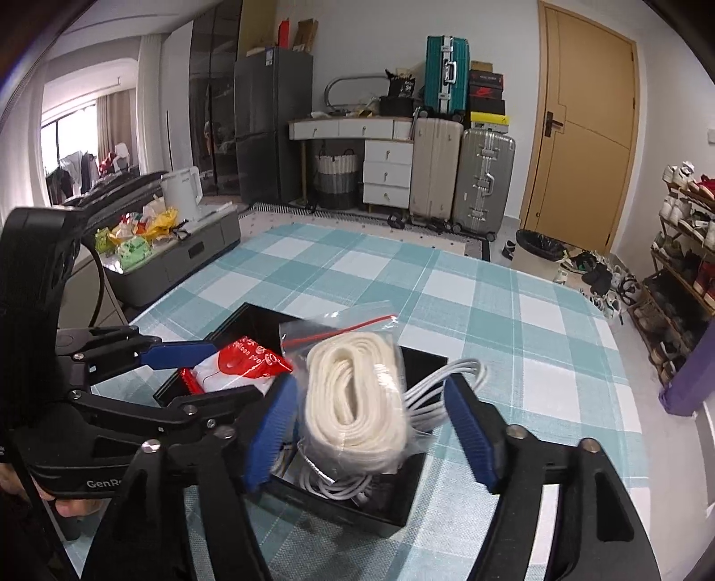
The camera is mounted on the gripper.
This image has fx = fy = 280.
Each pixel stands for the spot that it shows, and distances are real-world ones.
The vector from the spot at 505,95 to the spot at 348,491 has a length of 7.7 feet.
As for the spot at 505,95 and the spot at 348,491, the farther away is the spot at 505,95.
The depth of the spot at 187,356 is 0.5 feet.
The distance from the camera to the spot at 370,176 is 5.8 feet.
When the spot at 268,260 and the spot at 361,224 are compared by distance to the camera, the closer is the spot at 268,260.
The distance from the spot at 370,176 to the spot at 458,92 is 2.9 feet.
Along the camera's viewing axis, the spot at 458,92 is 4.1 feet out.
